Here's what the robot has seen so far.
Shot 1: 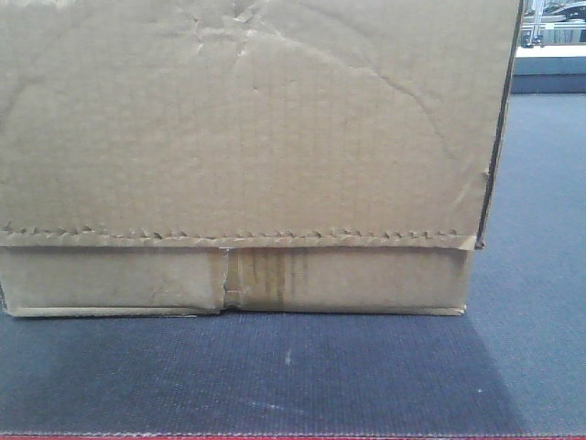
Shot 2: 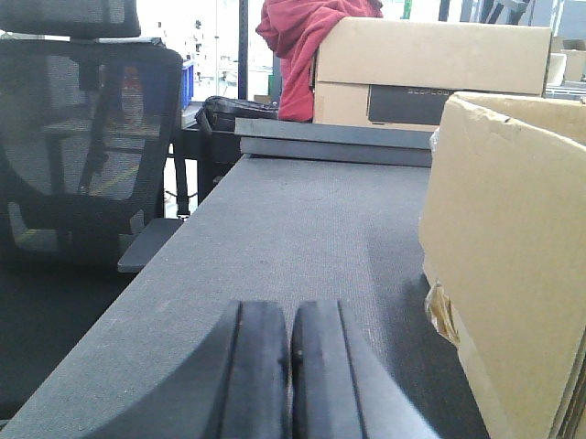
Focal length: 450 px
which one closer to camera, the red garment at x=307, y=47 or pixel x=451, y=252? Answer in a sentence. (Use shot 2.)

Of the red garment at x=307, y=47 and pixel x=451, y=252, the one in front from the camera's view is pixel x=451, y=252.

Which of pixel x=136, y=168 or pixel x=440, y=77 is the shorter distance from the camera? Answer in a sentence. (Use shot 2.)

Of pixel x=136, y=168 and pixel x=440, y=77, the one in front from the camera's view is pixel x=440, y=77.

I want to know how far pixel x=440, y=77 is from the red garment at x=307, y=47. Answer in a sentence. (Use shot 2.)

Measured in 3D, the distance from pixel x=440, y=77 to the red garment at x=307, y=47 is 0.307 m.

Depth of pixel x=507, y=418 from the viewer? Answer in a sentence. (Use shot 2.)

By my estimate, pixel x=507, y=418 is 0.257 m from the camera.

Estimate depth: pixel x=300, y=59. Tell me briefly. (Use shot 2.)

The photo places pixel x=300, y=59 at a depth of 1.038 m.

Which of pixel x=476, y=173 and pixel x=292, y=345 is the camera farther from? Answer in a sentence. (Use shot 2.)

Depth comparison of pixel x=476, y=173 and pixel x=292, y=345: the farther is pixel x=476, y=173.

